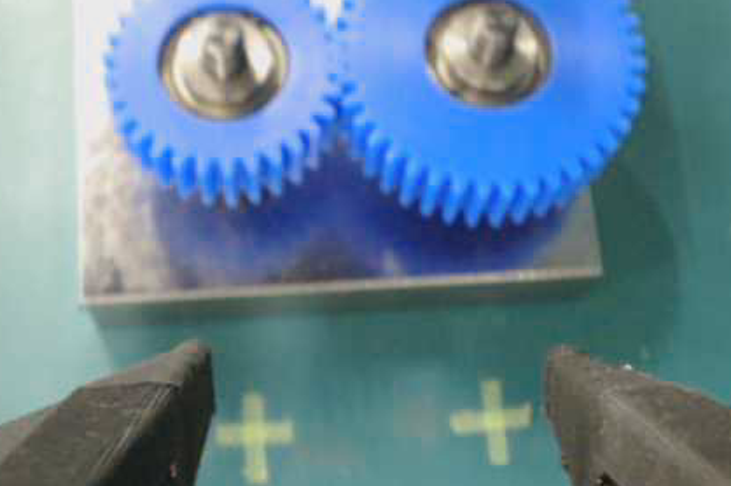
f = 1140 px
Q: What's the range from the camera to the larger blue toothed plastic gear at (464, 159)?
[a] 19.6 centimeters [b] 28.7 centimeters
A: b
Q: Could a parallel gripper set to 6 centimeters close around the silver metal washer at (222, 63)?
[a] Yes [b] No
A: a
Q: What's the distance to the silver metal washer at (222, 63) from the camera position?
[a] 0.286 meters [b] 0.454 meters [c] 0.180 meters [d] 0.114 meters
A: a
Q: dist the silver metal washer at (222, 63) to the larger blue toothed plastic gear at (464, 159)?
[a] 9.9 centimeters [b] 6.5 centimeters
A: b
